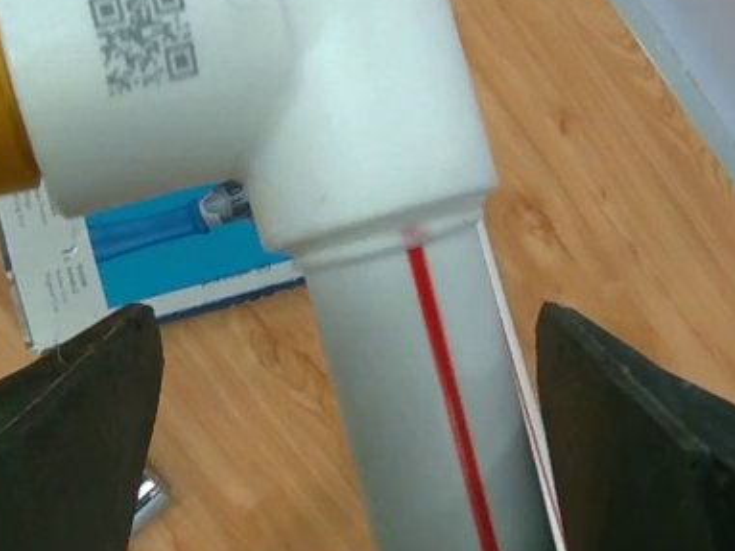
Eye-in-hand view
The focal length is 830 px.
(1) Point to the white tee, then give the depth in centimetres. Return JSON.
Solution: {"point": [290, 60], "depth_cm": 9.9}
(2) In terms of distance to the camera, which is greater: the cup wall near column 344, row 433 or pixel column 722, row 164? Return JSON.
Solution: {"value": null}
